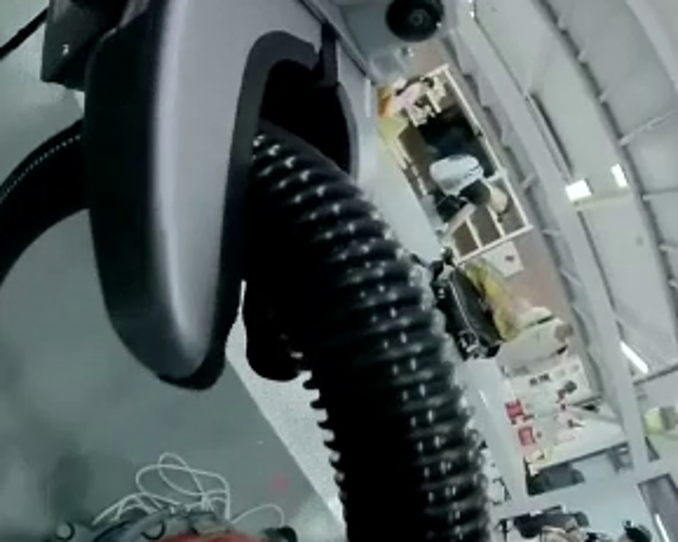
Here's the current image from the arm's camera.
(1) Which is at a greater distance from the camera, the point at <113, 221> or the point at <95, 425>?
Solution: the point at <95, 425>
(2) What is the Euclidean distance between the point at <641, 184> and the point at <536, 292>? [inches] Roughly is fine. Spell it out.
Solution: two hundred two inches
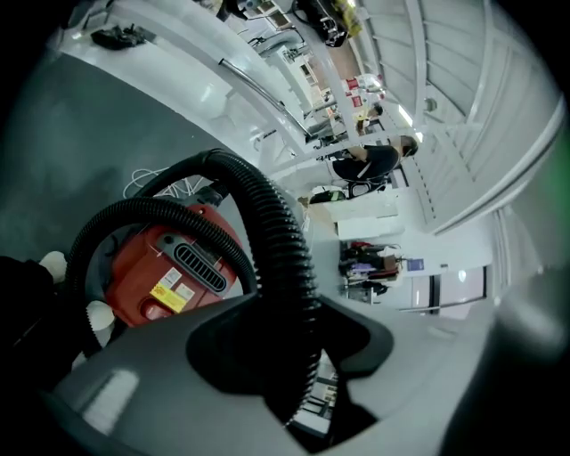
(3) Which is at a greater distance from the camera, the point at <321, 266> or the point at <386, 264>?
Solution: the point at <386, 264>
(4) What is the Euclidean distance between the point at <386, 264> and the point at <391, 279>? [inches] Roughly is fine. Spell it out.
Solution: eighteen inches
